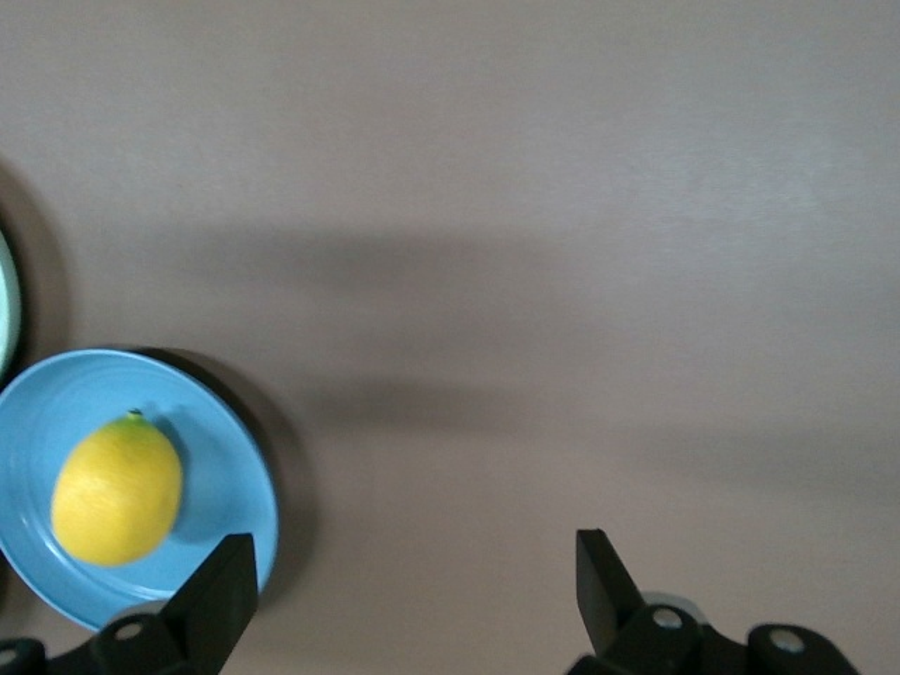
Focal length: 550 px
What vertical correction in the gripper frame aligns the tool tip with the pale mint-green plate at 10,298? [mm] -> 65 mm up
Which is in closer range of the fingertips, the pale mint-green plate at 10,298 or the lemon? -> the lemon
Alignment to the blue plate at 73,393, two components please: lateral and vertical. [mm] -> 231 mm left and 4 mm up
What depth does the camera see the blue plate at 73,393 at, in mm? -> 346 mm
